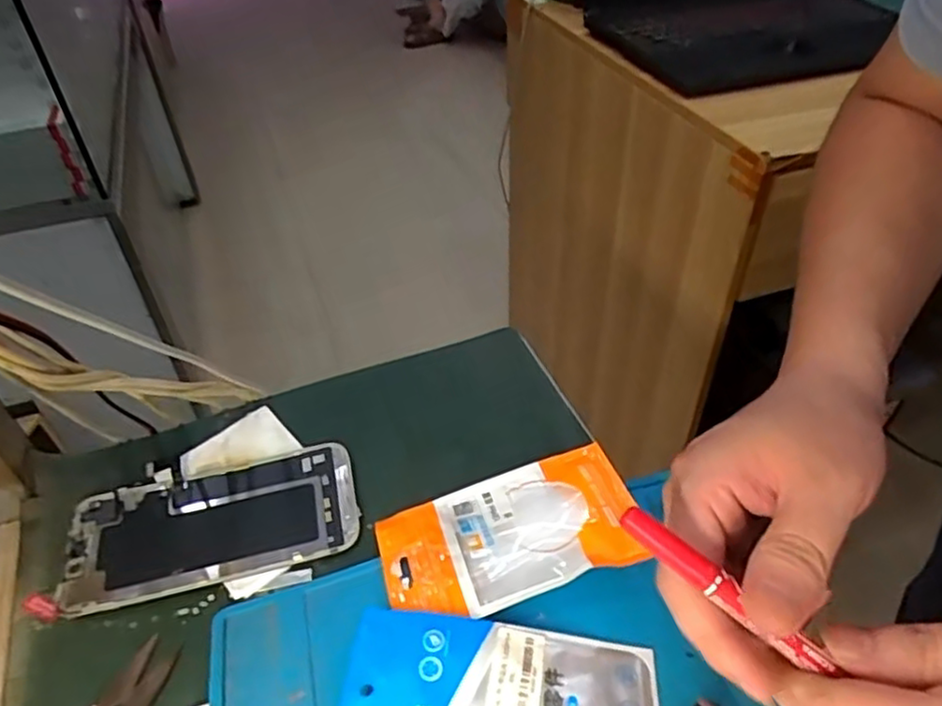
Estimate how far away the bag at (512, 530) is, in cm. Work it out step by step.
Endpoints: (386, 584), (634, 497)
True size ≈ 12.5 cm
Apparent size = √((634 − 386)² + (584 − 497)²) = 263 px
Focal length ≈ 670 px
Distance from the camera = focal length × true size ÷ apparent size = 670 × 12.5 ÷ 263 = 31.8 cm
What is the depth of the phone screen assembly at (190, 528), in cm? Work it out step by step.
Endpoints: (66, 557), (355, 487)
True size ≈ 15.6 cm
Apparent size = √((355 − 66)² + (557 − 487)²) = 297 px
Distance from the camera = focal length × true size ÷ apparent size = 670 × 15.6 ÷ 297 = 35.2 cm
